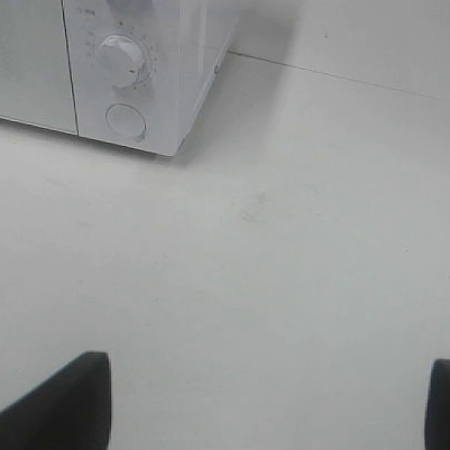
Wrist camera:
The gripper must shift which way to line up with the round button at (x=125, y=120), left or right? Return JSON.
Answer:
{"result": "left"}
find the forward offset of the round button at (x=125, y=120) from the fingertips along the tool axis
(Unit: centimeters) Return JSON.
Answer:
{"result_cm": 40.9}
